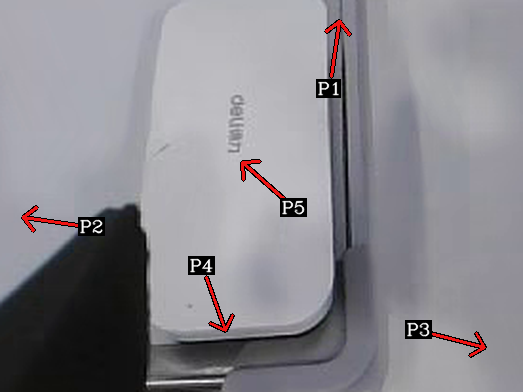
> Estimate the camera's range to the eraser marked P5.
Around 12.1 inches
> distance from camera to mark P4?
Around 11.3 inches
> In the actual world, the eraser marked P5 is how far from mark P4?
Around 2.2 inches
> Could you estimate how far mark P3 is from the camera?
Around 12.3 inches
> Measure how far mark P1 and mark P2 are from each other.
Around 5.5 inches
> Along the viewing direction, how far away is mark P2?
Around 13.7 inches
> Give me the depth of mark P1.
Around 14.5 inches
